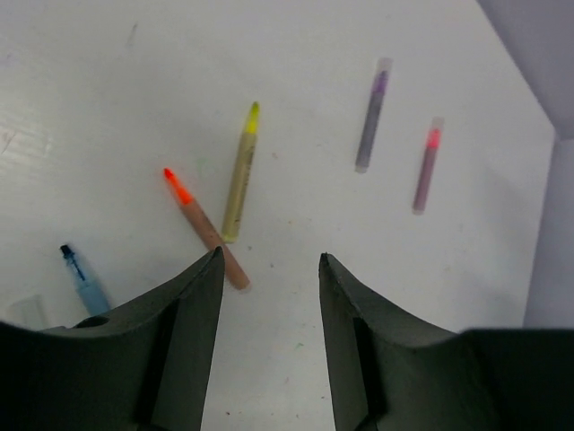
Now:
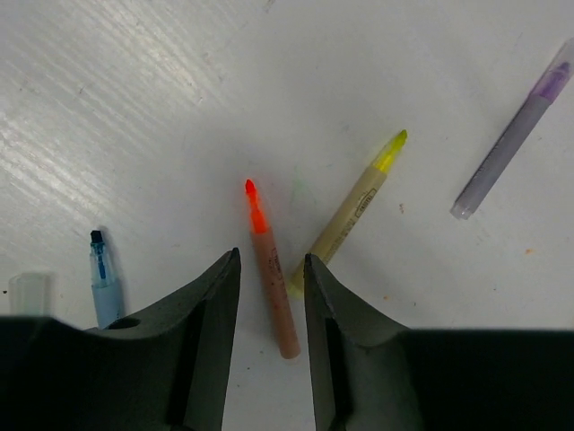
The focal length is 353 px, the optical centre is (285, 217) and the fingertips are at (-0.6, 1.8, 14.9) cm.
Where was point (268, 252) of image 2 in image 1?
[198, 215]
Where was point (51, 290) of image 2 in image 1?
[43, 308]
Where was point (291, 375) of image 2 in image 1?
[247, 301]
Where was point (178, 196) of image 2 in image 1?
[117, 198]
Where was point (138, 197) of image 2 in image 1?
[85, 210]
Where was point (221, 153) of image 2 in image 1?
[137, 156]
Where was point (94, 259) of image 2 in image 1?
[71, 268]
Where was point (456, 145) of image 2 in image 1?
[292, 102]
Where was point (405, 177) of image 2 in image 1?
[269, 133]
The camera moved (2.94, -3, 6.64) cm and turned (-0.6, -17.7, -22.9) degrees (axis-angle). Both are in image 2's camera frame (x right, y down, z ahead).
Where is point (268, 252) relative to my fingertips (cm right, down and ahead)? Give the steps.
Match in image 1: (198, 215)
Lens distortion: small
Corrected for the turn = (198, 215) rotated by (0.6, 17.7, 22.9) degrees = (314, 200)
Disparity in y = 200 - 252 = -52 px
Pixels from centre = 200 - 217 = -17 px
Depth = (focal length · move down - pixels from centre · move ahead) / disparity = (353 · (-3) - (-17) · 6.64) / (-52) = (-1059 - (-112.88)) / (-52) = -946.12 / (-52) = 18.2 cm
Right of the camera = (x - centre x) · depth / focal length = (268 - 285) · 18.2 / 353 = -0.9 cm
Down from the camera = (y - centre y) · depth / focal length = (252 - 217) · 18.2 / 353 = 1.8 cm
From the fingertips = (right, down, depth) - fingertips = (-0.9, 1.8, 18.2) - (-0.6, 1.8, 14.9) = (-0.3, 0.0, 3.3) cm
If I closed now, would that point be between the fingertips? no
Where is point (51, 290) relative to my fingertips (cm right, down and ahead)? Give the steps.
Match in image 1: (43, 308)
Lens distortion: small
Corrected for the turn = (43, 308) rotated by (0.6, 17.7, 22.9) degrees = (165, 224)
Disparity in x = 165 - 51 = 114 px
Pixels from centre = 165 - 285 = -120 px
Depth = (focal length · move right - pixels from centre · move ahead) / disparity = (353 · 2.94 - (-120) · 6.64) / 114 = (1037.82 - (-796.8)) / 114 = 1834.62 / 114 = 16.1 cm
Right of the camera ≈ -10.9 cm
Down from the camera ≈ 3.4 cm
From the fingertips = (right, down, depth) - fingertips = (-10.9, 3.4, 16.1) - (-0.6, 1.8, 14.9) = (-10.3, 1.6, 1.2) cm
If I closed now, would that point be between the fingertips? no
